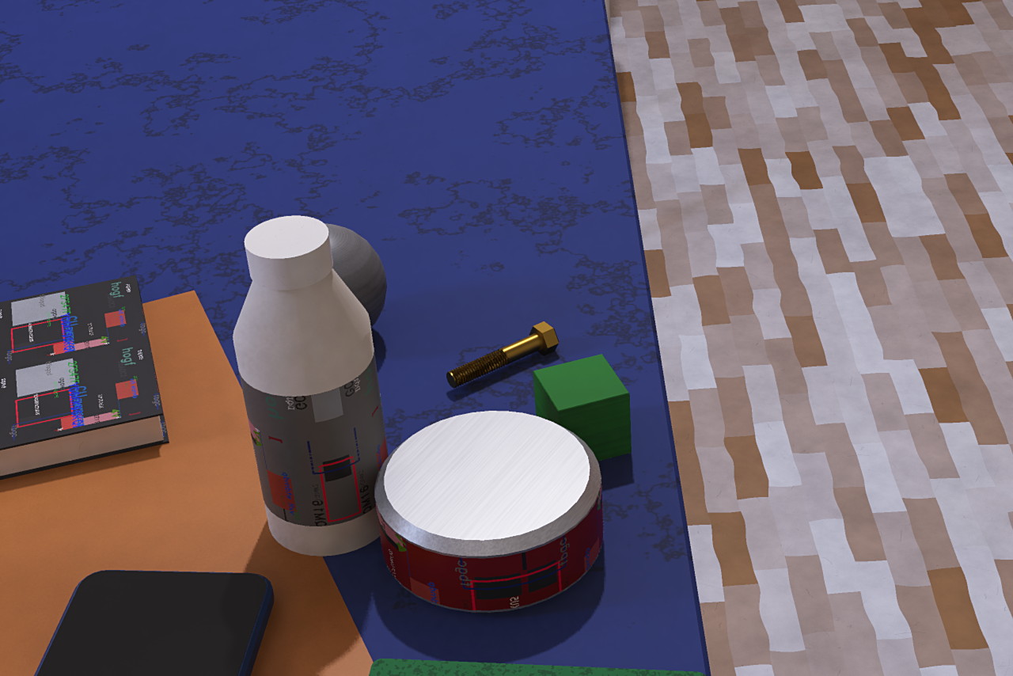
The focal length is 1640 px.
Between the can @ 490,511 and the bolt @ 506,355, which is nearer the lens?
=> the can
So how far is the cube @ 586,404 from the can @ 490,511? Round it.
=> around 3 in
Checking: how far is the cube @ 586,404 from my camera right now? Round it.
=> around 26 in
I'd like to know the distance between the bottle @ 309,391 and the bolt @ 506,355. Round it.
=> around 6 in
